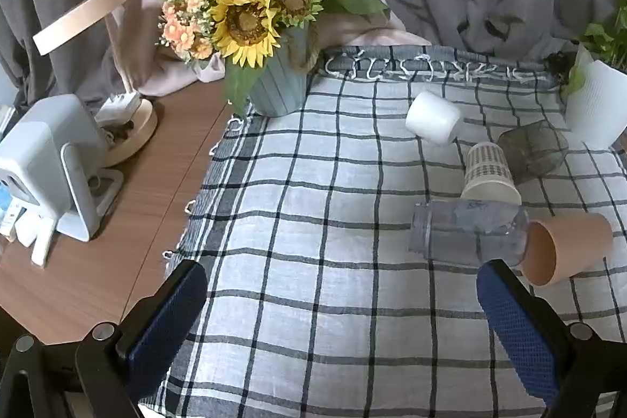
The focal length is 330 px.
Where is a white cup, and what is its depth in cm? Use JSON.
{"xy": [433, 117], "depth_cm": 43.3}
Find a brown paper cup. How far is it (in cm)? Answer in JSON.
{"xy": [564, 246], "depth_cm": 26.2}
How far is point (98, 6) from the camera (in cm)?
34.5
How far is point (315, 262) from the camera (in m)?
0.35
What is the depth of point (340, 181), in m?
0.43
